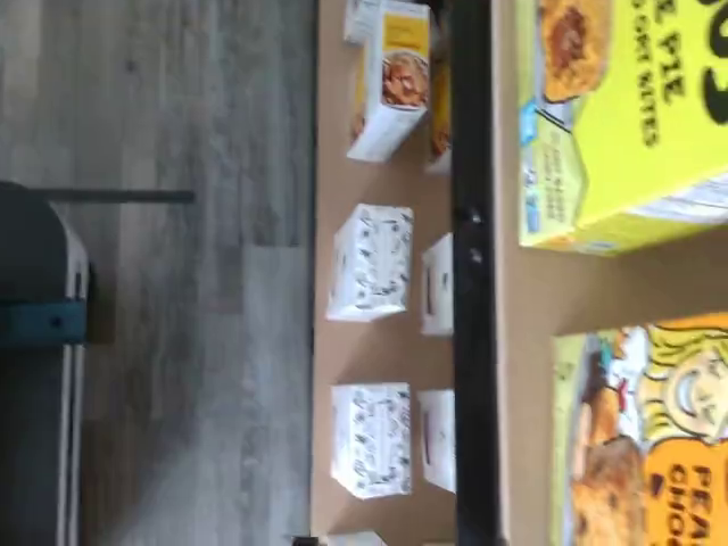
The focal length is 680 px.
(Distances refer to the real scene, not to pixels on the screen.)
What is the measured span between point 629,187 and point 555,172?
50 mm

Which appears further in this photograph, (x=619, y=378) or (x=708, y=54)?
(x=619, y=378)

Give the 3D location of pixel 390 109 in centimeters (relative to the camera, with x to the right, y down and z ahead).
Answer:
(2.0, -20.9, 81.8)

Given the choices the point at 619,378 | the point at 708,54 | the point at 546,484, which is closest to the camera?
the point at 708,54

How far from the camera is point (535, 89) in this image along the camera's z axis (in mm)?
310

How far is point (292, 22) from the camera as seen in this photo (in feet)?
3.613

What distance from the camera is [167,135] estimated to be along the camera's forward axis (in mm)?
1030

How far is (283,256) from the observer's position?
1.039 m

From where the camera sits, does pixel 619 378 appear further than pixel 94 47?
No

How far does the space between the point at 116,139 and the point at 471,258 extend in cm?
81.7

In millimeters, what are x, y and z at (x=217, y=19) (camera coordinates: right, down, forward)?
(-243, -414, 1076)

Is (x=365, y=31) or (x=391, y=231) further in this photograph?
(x=365, y=31)

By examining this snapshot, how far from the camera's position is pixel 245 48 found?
1078mm

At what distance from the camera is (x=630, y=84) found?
0.246 metres

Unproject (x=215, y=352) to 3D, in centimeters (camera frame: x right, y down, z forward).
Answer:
(-22.9, 9.6, 99.5)

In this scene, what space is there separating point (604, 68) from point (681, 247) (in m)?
0.121

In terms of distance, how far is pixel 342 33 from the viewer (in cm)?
102.8

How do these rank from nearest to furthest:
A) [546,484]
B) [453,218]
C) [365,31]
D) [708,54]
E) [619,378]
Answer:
[708,54], [619,378], [546,484], [453,218], [365,31]

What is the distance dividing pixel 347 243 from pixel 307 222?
229mm

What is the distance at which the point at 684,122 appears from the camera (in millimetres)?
219

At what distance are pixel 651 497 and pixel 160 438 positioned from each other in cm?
84.1

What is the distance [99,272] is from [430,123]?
20.58 inches

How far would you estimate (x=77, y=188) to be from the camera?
3.252ft
